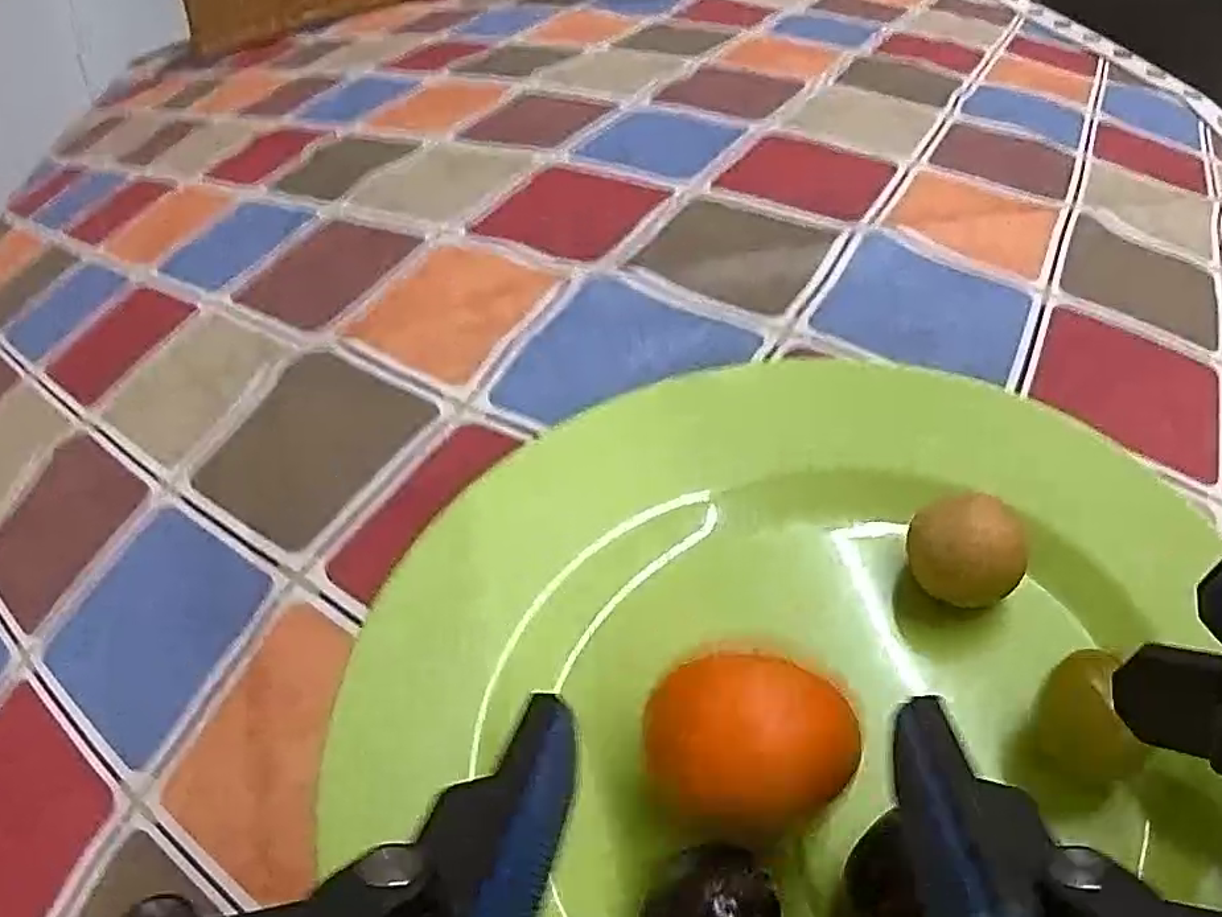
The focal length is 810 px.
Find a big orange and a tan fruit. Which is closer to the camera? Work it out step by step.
Big orange: at (751, 755), depth ~ 11.6 cm
Tan fruit: at (965, 550), depth ~ 17.5 cm
Depths: 11.6 < 17.5
Answer: big orange
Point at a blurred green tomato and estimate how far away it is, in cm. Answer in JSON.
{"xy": [1087, 715], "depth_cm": 14.8}
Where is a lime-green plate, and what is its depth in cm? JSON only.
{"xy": [612, 537], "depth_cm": 19.2}
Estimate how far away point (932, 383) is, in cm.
21.7
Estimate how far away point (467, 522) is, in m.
0.185
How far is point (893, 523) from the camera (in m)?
0.202
